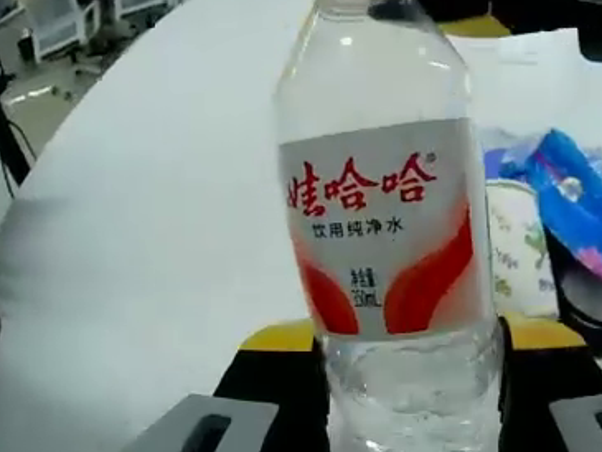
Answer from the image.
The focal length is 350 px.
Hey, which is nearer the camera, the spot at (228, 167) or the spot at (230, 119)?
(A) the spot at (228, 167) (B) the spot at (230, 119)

A

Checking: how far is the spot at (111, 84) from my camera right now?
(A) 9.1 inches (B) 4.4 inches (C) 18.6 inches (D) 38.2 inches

C

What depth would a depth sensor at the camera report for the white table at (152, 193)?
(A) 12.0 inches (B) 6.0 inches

A

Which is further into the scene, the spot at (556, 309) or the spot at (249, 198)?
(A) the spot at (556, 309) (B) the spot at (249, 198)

B

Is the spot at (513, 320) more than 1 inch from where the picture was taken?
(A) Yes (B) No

A

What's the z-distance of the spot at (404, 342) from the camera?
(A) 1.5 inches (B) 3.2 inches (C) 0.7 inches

B

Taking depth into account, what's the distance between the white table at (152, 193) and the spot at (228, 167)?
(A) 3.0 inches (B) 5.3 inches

A

